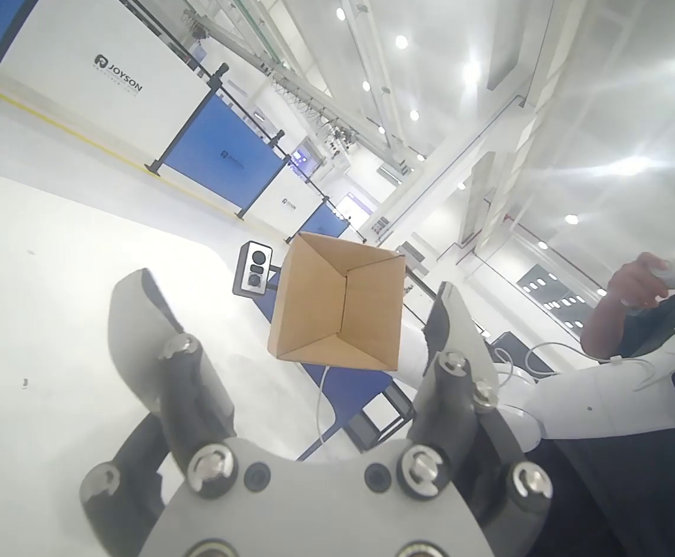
How far from the camera would you say point (382, 178) is? Report lengths in m. Leave out the unit.

6.83

Need depth of point (468, 281) from the camera. Report lengths in m. Leave out the unit.

7.60

I want to know how far point (352, 18) is from the camera. Report lengths in m. Leave out the unit.

4.33

Find the depth of point (599, 198). Report lengths in m. Leave out the unit.

5.43

Quick check: how far is point (485, 440) from point (84, 129)? Report lengths in m. Leave out the unit.

3.58

Point (352, 18) is how far from point (592, 90)? Report lengths in m. Leave out the unit.

4.06

Does the camera see point (592, 90) at a greater distance than point (485, 440)?

yes

What's the camera's distance to point (84, 129)? Report lengths in m. Leave out the unit.

2.36

